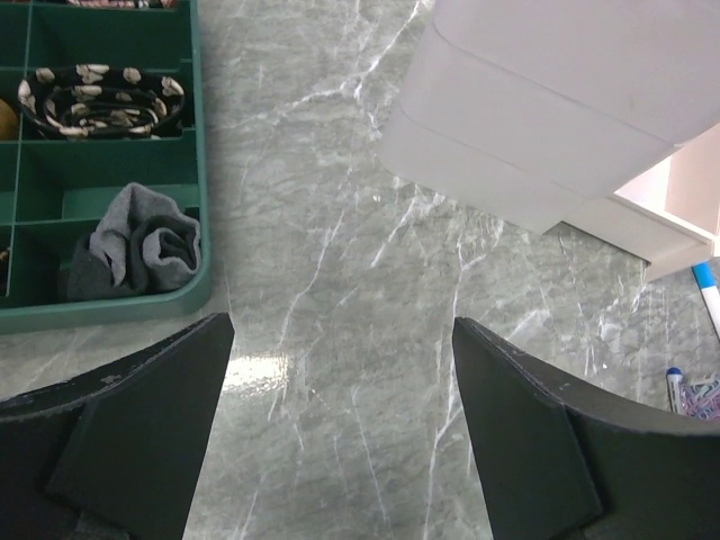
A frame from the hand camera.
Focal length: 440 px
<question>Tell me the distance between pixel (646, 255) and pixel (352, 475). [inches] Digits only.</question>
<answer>14</answer>
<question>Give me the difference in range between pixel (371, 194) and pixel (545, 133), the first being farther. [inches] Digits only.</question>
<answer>4</answer>
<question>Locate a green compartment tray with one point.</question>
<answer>(200, 170)</answer>
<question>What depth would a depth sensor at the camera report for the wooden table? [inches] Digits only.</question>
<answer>Not in this picture</answer>
